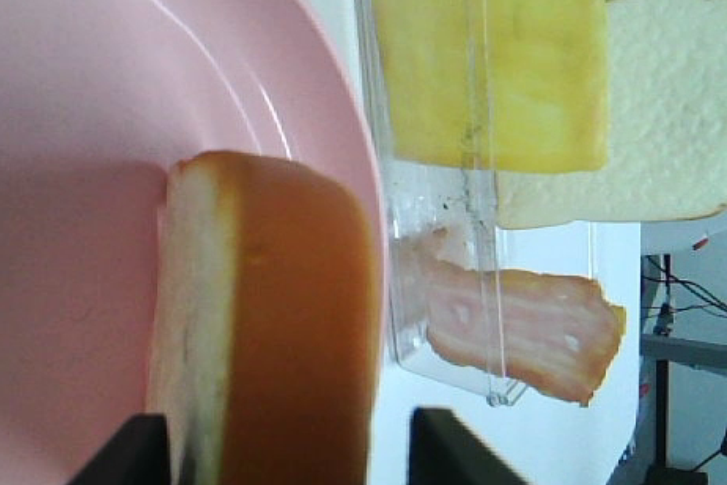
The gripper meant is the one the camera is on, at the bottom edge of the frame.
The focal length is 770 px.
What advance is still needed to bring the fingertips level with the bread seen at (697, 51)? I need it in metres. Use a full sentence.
Only counting the approach direction, the bread seen at (697, 51) is forward of the fingertip plane by 0.232 metres.

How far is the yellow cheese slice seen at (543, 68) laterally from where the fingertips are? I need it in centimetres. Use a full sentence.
With respect to the gripper tips, the lateral displacement of the yellow cheese slice seen at (543, 68) is 8.8 centimetres to the right.

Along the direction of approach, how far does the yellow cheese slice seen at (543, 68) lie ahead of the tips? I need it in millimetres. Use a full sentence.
The along-axis distance from the fingertips to the yellow cheese slice seen at (543, 68) works out to 159 millimetres.

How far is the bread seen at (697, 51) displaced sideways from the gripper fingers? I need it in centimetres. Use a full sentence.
Compared with the fingertips, the bread seen at (697, 51) sits off to the side by 17.6 centimetres to the right.

